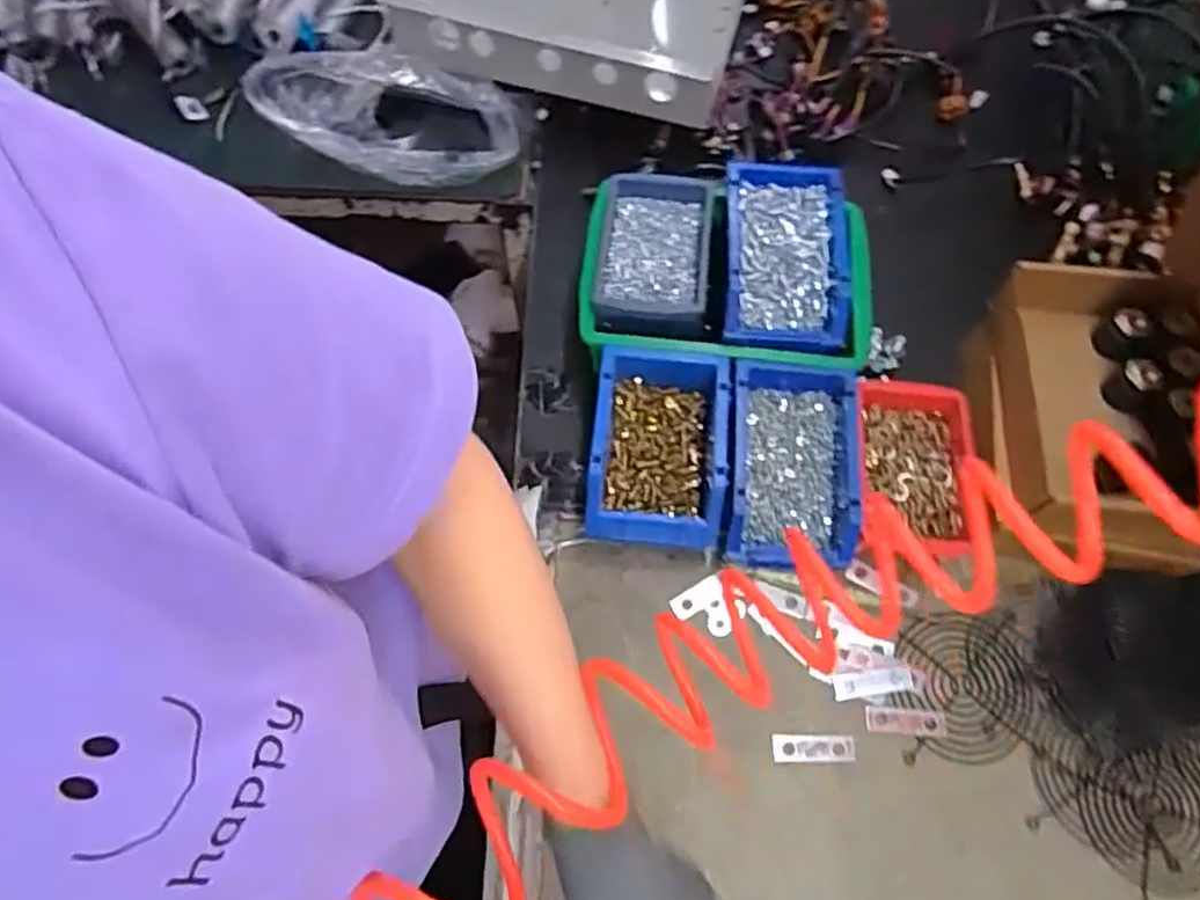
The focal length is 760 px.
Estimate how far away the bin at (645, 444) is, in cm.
62.6
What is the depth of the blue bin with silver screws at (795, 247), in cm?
64.5
